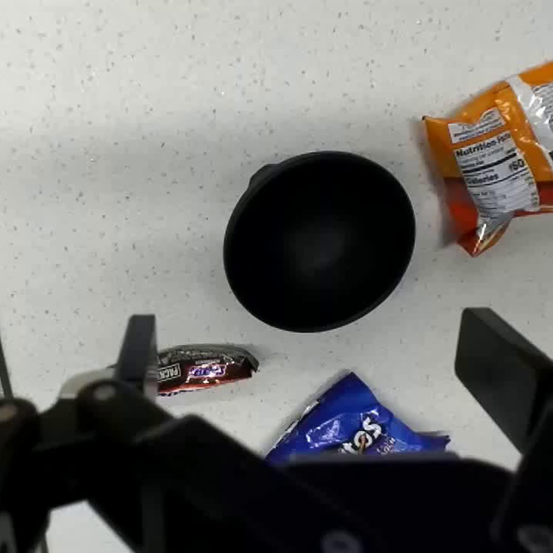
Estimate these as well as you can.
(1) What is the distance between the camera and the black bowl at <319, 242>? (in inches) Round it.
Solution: 15 inches
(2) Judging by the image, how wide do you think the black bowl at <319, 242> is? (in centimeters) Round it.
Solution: 12 centimeters
